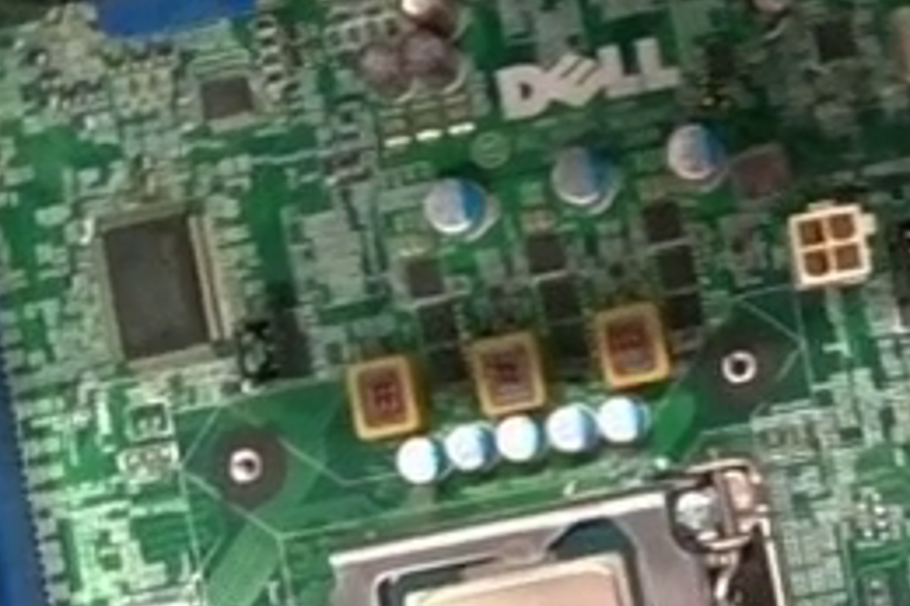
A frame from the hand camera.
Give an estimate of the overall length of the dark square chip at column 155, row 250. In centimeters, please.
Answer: It comes to about 2 centimeters.
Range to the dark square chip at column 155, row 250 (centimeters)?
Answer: Somewhere near 21 centimeters.
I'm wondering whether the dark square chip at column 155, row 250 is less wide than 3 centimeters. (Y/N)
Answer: Y.
